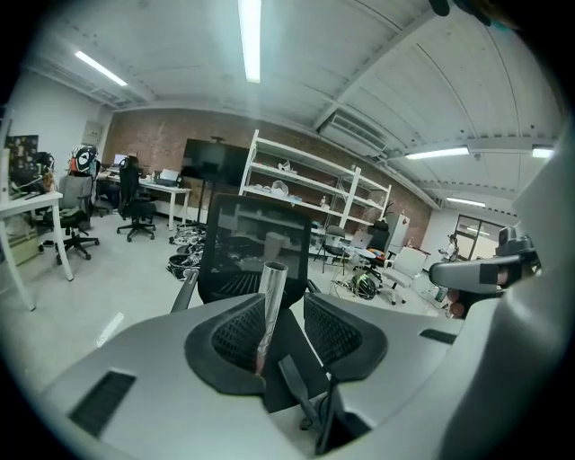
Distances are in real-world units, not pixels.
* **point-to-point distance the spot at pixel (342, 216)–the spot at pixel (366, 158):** 1.97 meters.
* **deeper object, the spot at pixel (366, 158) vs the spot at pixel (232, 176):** The spot at pixel (366, 158).
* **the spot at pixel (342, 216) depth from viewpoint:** 2.80 meters.
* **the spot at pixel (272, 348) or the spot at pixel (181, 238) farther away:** The spot at pixel (181, 238).
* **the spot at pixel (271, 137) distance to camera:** 2.80 meters.
